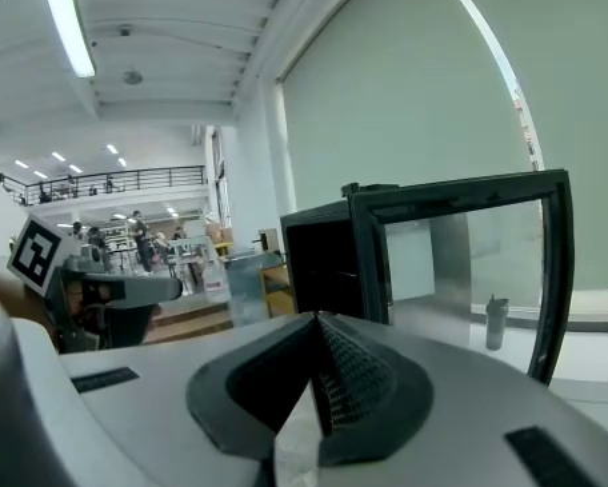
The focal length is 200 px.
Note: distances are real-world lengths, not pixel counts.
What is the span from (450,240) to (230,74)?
2.865 m

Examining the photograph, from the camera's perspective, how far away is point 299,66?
1.467m

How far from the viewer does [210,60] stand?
1596 millimetres

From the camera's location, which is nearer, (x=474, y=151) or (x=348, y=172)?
(x=474, y=151)

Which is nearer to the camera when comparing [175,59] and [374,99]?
[374,99]

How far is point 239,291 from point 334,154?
1358 millimetres

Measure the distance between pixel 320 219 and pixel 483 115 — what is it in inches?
33.50

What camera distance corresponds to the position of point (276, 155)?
6.052 ft

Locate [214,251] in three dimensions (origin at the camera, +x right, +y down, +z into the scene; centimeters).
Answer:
(-126.2, 13.4, 274.6)

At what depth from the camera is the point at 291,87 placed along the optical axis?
1643 mm

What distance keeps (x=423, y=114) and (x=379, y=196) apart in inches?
36.39

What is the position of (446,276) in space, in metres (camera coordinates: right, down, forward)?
(0.208, 0.056, 0.259)

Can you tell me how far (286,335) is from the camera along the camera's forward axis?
0.312 ft

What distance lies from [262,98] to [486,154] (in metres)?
2.059

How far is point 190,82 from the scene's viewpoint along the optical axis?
6.086ft

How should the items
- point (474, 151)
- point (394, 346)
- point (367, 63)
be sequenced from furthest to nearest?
point (367, 63), point (474, 151), point (394, 346)

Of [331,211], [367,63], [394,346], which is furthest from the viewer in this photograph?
[367,63]

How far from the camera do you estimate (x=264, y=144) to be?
1877 millimetres

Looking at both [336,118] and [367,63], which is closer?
[367,63]

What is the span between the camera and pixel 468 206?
0.214 m

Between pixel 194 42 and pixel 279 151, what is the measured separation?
1.486 metres

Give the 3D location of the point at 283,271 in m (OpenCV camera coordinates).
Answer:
(-0.162, 0.221, 1.590)

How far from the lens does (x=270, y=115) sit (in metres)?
1.793
